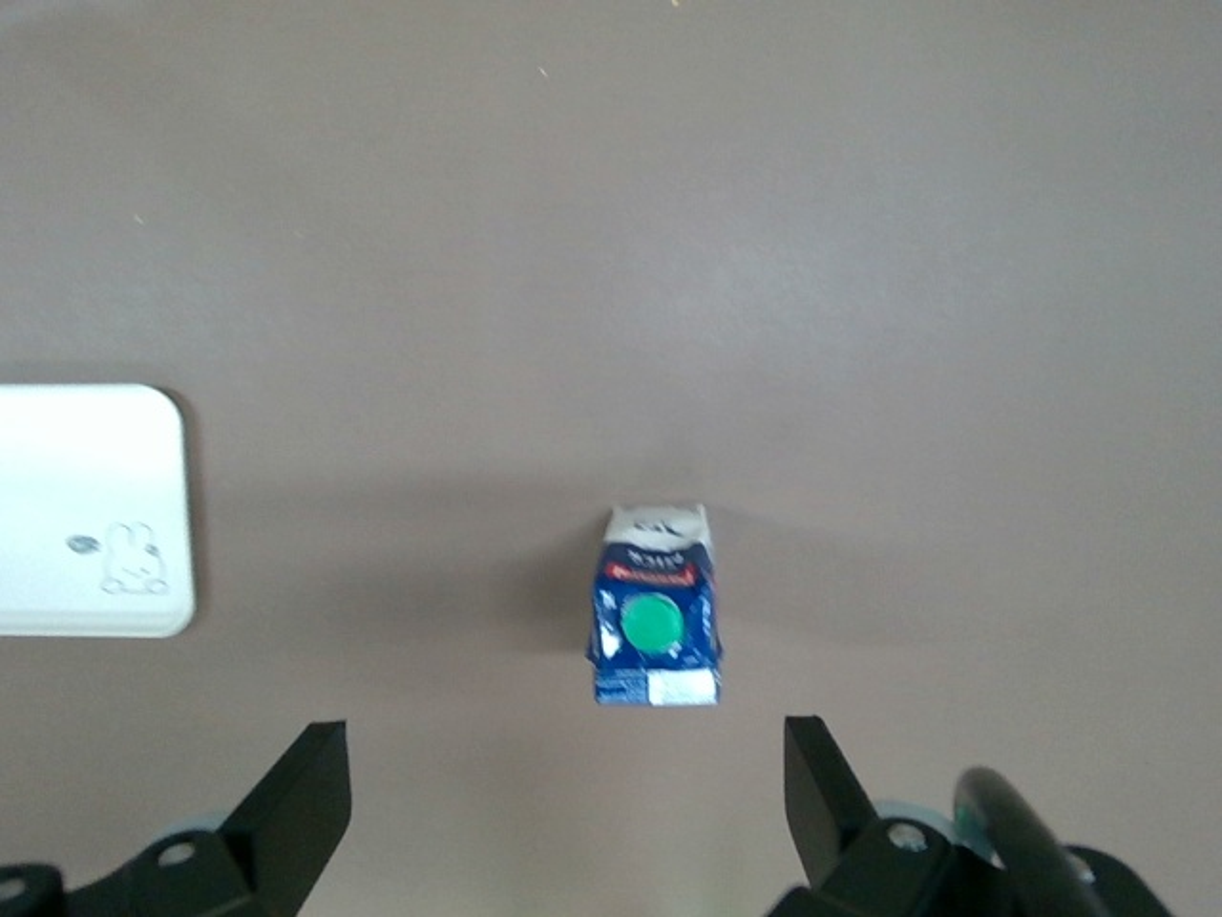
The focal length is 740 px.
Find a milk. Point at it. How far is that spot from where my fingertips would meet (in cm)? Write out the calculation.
Where the fingertips would meet: at (566, 730), depth ≈ 16.4 cm
Milk: at (655, 631), depth ≈ 42.7 cm
Ahead = object depth - fingertip depth = 42.7 - 16.4 = 26.3 cm
Right of the fingertips ≈ 3.4 cm
Down from the fingertips ≈ 3.8 cm
Distance = sqrt(ahead^2 + right^2 + down^2) = sqrt(26.3^2 + 3.4^2 + 3.8^2) = 26.8 cm
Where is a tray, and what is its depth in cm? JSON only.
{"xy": [94, 507], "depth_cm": 64.1}
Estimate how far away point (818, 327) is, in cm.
59.3
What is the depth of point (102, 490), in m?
0.638
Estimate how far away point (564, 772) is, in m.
0.652
